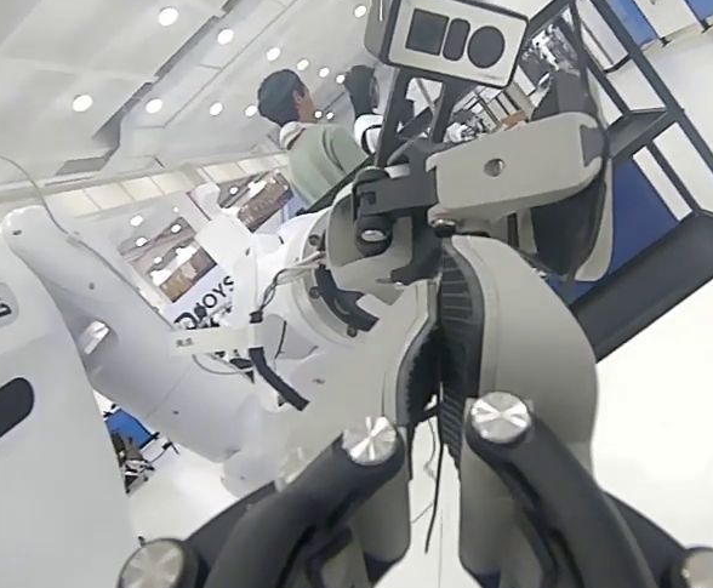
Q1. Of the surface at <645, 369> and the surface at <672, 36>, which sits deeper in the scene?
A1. surface at <672, 36>

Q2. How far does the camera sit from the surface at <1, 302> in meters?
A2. 0.35

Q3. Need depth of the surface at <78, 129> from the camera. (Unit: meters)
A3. 6.05

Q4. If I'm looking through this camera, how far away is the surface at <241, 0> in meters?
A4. 6.12

